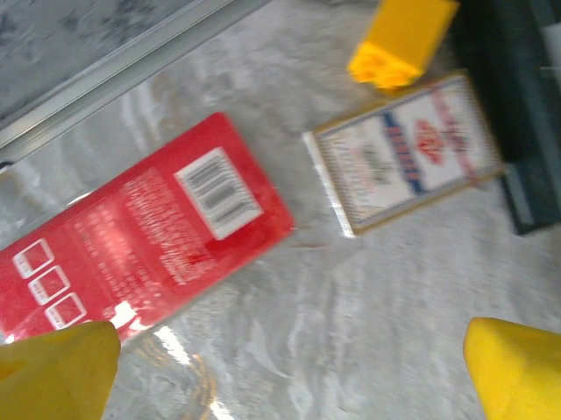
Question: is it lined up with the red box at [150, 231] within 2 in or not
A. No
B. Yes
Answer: A.

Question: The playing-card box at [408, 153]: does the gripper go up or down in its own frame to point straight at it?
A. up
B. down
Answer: A.

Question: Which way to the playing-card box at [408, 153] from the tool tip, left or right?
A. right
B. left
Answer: A.

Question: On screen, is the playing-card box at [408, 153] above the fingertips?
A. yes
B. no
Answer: A.

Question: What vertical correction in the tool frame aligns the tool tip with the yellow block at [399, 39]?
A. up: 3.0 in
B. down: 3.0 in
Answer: A.

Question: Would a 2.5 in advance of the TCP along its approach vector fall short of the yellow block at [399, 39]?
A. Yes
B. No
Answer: A.

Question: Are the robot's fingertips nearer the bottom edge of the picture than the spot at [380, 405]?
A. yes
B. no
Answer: B.

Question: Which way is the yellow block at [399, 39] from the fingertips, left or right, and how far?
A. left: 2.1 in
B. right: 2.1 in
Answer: B.

